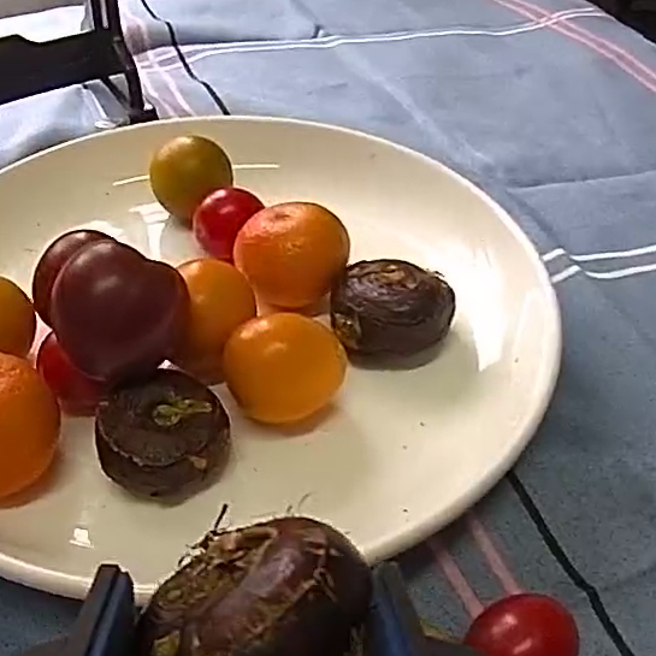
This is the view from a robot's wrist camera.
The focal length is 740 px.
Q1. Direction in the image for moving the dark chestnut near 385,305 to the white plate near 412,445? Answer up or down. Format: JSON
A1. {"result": "down"}

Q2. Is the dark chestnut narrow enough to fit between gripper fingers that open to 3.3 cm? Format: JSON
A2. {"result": false}

